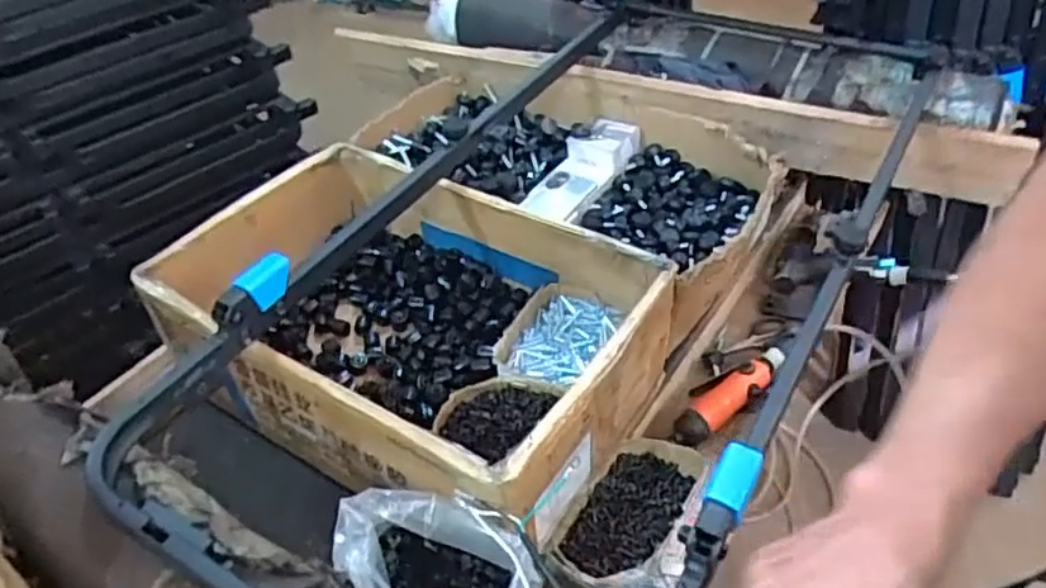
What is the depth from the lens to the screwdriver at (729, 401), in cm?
93.8
